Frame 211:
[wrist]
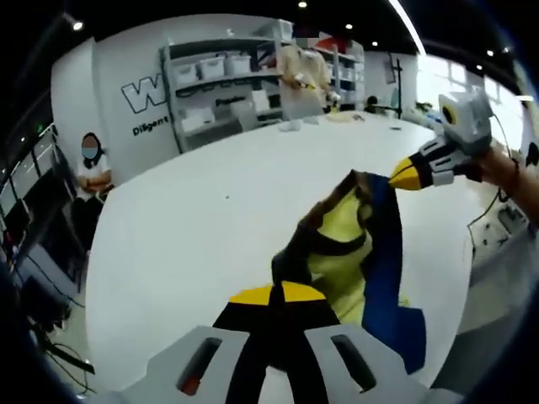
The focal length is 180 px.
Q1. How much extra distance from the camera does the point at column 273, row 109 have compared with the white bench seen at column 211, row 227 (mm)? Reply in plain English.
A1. Roughly 1925 mm.

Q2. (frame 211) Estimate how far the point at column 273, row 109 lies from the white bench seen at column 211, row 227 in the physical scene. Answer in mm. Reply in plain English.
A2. It comes to 2369 mm.

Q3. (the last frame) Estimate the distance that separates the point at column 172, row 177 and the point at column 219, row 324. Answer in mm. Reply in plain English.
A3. It comes to 707 mm.

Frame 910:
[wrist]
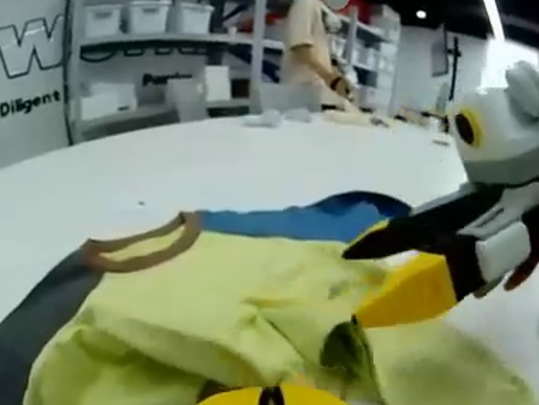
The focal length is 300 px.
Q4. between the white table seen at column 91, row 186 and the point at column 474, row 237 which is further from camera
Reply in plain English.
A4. The white table seen at column 91, row 186 is further away.

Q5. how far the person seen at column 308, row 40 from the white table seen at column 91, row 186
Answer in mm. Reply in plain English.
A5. Straight line: 1432 mm.

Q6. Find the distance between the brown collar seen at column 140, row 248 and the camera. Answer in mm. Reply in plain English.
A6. 285 mm.

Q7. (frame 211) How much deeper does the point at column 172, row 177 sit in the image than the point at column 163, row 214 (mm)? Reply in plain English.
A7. Something like 204 mm.

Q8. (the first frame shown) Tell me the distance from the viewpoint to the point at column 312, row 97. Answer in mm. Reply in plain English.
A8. I'd estimate 1368 mm.

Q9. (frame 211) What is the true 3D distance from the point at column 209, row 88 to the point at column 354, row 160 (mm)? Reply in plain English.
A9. 2476 mm

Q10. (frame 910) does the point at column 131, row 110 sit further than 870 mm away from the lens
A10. yes

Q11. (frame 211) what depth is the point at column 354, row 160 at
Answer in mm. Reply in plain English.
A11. Looks like 587 mm.

